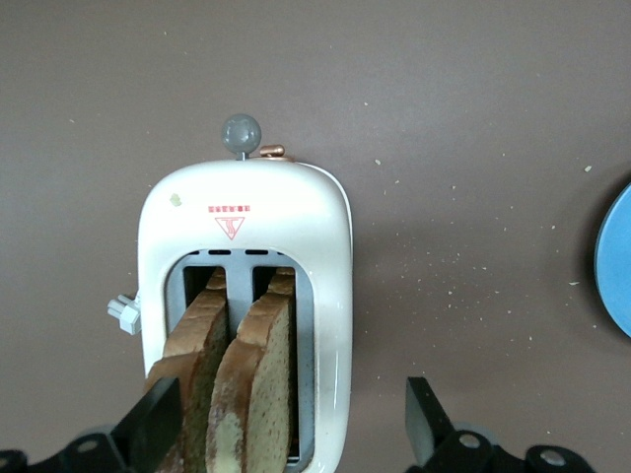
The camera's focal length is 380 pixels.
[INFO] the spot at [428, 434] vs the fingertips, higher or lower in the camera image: Lower.
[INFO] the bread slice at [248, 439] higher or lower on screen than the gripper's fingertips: Lower.
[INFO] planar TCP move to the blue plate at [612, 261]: Right 28.5 cm, then up 2.6 cm.
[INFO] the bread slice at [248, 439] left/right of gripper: Left.
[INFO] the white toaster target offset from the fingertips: Left 3.0 cm, then up 7.1 cm, then forward 5.6 cm.
